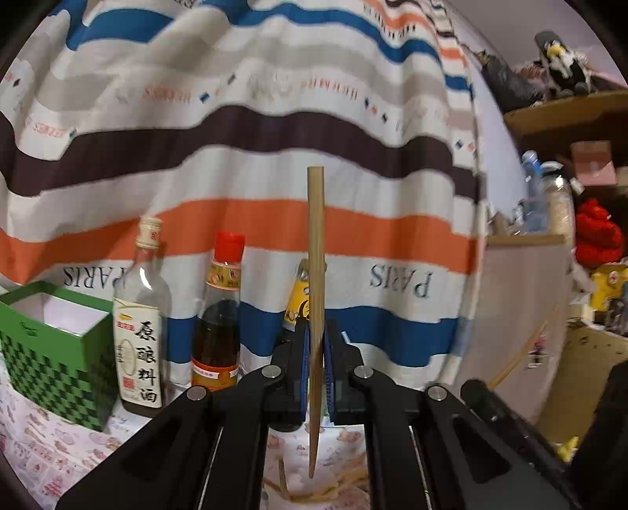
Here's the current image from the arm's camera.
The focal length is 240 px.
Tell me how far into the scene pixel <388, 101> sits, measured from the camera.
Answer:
13.7 inches
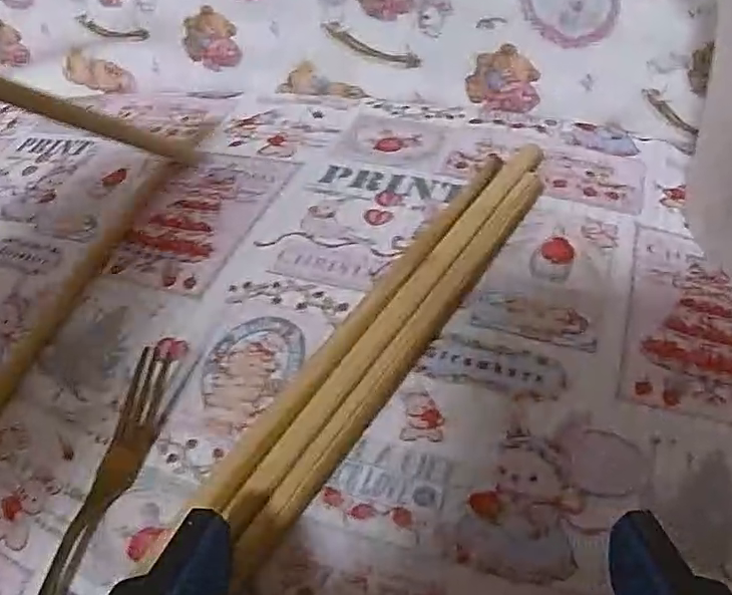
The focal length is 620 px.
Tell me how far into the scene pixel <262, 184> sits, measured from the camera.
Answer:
8.8 inches
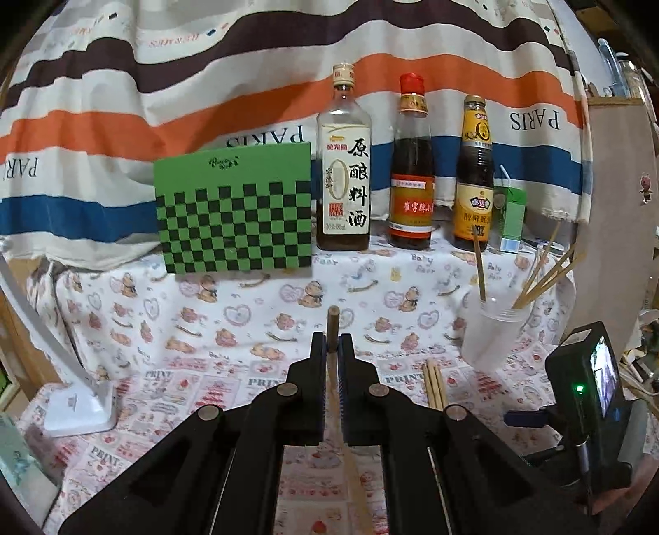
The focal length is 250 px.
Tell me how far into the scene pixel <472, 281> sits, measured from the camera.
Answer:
13.1 inches
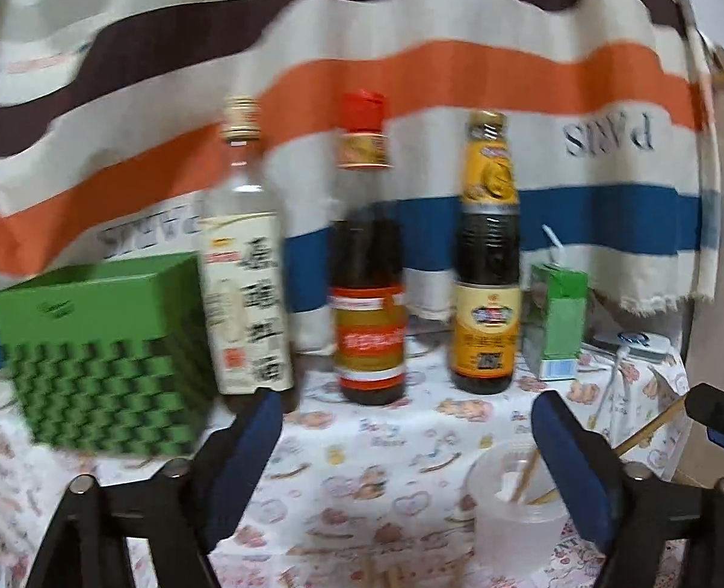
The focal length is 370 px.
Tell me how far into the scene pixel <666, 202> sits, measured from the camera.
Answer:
9.5 inches
